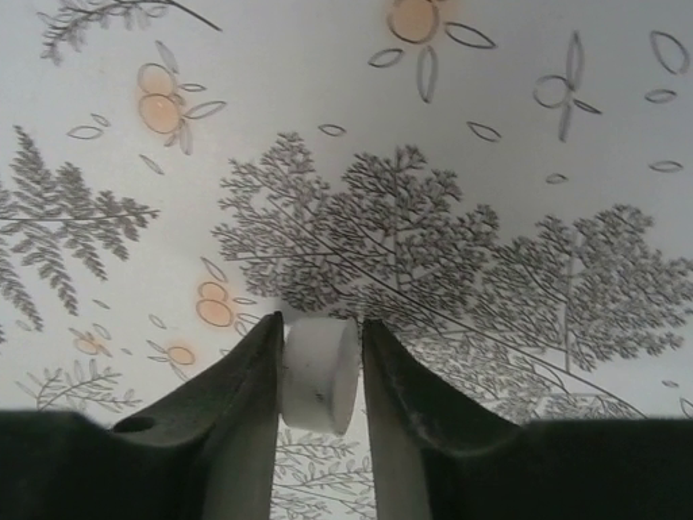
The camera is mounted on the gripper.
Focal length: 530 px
How much further from the lens than point <61, 108> is point <39, 291>, in cm? Round it. Reply in plain English.
Answer:
Behind point <61, 108>, at a greater camera distance, sits point <39, 291>, by 4 centimeters.
Determine whether the small white bottle cap at <320, 373> or point <210, 397> is closer to the camera. Reply in plain English.
Answer:
Of the small white bottle cap at <320, 373> and point <210, 397>, the lower depth value goes to point <210, 397>.
Guess how far point <515, 80> is from the lens. Use cm. Round it. Reply in plain English.
Answer:
Looking through the camera, point <515, 80> is about 11 centimeters away.
From point <210, 397>, how far is the small white bottle cap at <320, 373>, in cm? Round it. Reply in plain English.
Answer:
The estimated distance from the small white bottle cap at <320, 373> to point <210, 397> is 5 centimeters.
How much is the distance from point <685, 66> to point <119, 146>, in cm? Round it. Reply in plain English.
Answer:
As the crow flies, point <685, 66> to point <119, 146> is 12 centimeters.
Estimate the real-world distance between point <61, 108> and point <326, 428>. Use cm. Round it. Reply in plain English.
Answer:
Point <61, 108> and point <326, 428> are 10 centimeters apart.
hey which is further back, point <119, 146> or point <685, 66>
Reply in plain English.
Answer:
Out of point <119, 146> and point <685, 66>, the one further from the camera is point <119, 146>.
Along the viewing direction, how far away is point <326, 428>, in cm? Round it. Reply in plain English.
Answer:
From where the picture was taken, point <326, 428> is about 14 centimeters away.
